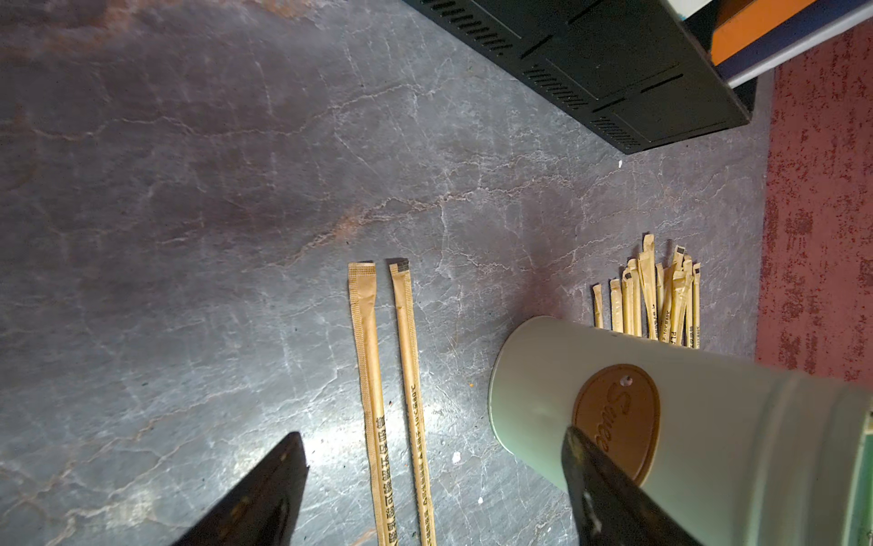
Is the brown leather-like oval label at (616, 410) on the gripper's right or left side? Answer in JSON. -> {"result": "right"}
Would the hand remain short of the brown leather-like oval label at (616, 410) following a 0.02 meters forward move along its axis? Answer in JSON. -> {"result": true}
